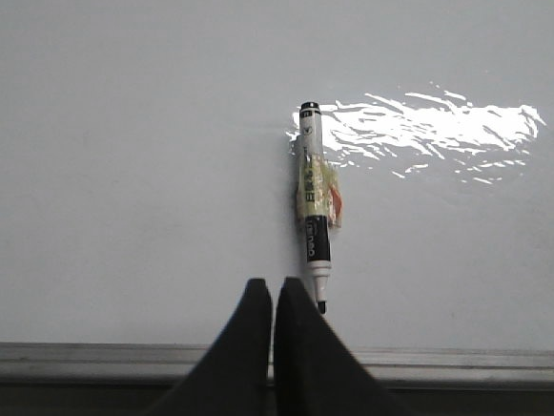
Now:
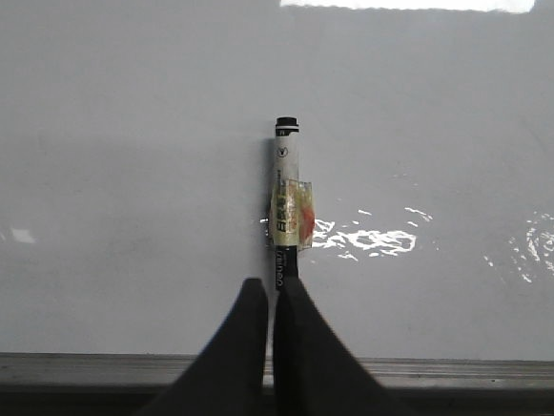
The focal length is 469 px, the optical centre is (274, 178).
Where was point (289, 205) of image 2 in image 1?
[316, 178]
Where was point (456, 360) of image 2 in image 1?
[510, 350]
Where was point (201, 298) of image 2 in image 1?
[231, 283]
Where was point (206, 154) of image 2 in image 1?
[235, 148]
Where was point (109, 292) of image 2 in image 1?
[138, 278]
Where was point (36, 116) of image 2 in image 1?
[82, 120]
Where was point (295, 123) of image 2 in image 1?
[317, 107]
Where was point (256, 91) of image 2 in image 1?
[279, 95]
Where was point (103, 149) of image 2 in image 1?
[140, 146]
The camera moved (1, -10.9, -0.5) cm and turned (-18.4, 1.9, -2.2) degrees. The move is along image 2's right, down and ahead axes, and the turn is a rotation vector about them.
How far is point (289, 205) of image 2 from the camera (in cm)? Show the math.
In image 1: (316, 178)
Lens distortion: small
Corrected for the turn = (316, 178) rotated by (18.4, -1.9, 2.2) degrees = (305, 24)
Shift in y = 24 − 205 = -181 px
Pixels from centre = 24 − 178 = -154 px
Depth = (focal length × move down − pixels from centre × move ahead) / shift = (469 × (-10.9) − (-154) × (-0.5)) / (-181) = (-5112.1 − 77) / (-181) = -5189.1 / (-181) = 28.7 cm
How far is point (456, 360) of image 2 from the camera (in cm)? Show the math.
In image 1: (510, 350)
Lens distortion: small
Corrected for the turn = (510, 350) rotated by (18.4, -1.9, 2.2) degrees = (473, 199)
Shift in y = 199 − 360 = -161 px
Pixels from centre = 199 − 178 = 21 px
Depth = (focal length × move down − pixels from centre × move ahead) / shift = (469 × (-10.9) − 21 × (-0.5)) / (-161) = (-5112.1 − (-10.5)) / (-161) = -5101.6 / (-161) = 31.7 cm
